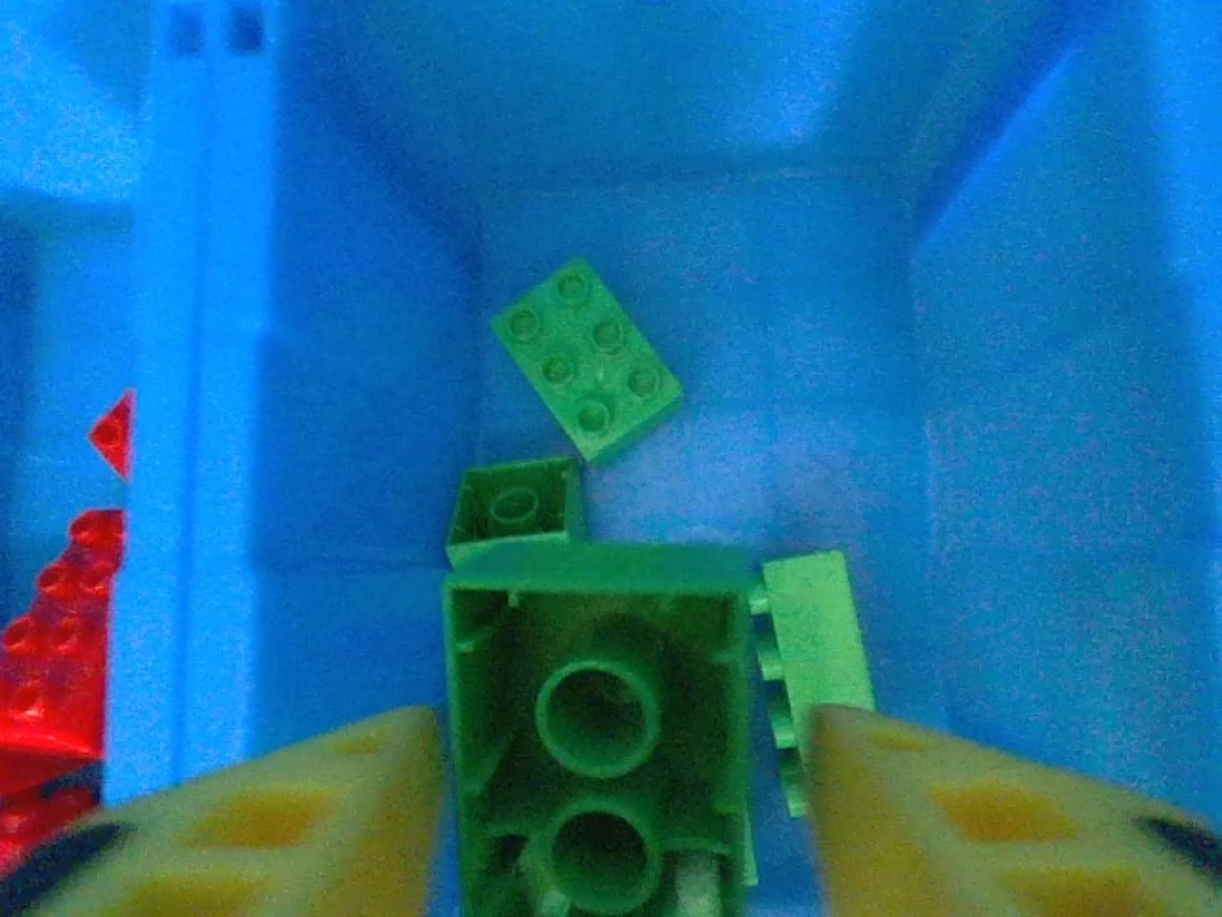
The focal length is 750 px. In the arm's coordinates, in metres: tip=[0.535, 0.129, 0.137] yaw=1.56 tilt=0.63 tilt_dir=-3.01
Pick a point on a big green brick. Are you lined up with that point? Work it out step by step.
Big green brick: pixel (596, 631)
Going straight down, the gripper lands at: (624, 743)
Error right in the picture ≈ -0.003 m
Error up in the picture ≈ 0.014 m
Picture right, in the arm's axes = (cos(yaw), sin(yaw)) = (cos(1.56), sin(1.56)) = (0.011, 1.000)
Picture up, in the arm's axes = (-sin(yaw), cos(yaw)) = (-1.000, 0.011)
Move = error right × picture right + error up × picture up = -0.003 × (0.011, 1.000) + 0.014 × (-1.000, 0.011) = (-0.014, -0.003) m
New position = tip + move = (0.535, 0.129) + (-0.014, -0.003) = (0.521, 0.126) m
Distance to move = √((-0.014)² + (-0.003)²) = 0.014 m
Lined up (within 0.02 m)? 0.014 < 0.02, so yes
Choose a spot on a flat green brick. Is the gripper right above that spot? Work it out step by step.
Flat green brick: pixel (585, 360)
Going straight down, the gripper lands at: (624, 743)
Error right in the picture ≈ -0.019 m
Error up in the picture ≈ 0.078 m
Picture right, in the arm's axes = (cos(yaw), sin(yaw)) = (cos(1.56), sin(1.56)) = (0.011, 1.000)
Picture up, in the arm's axes = (-sin(yaw), cos(yaw)) = (-1.000, 0.011)
Move = error right × picture right + error up × picture up = -0.019 × (0.011, 1.000) + 0.078 × (-1.000, 0.011) = (-0.078, -0.018) m
New position = tip + move = (0.535, 0.129) + (-0.078, -0.018) = (0.457, 0.111) m
Distance to move = √((-0.078)² + (-0.018)²) = 0.080 m
Lined up (within 0.02 m)? 0.080 ≥ 0.02, so no
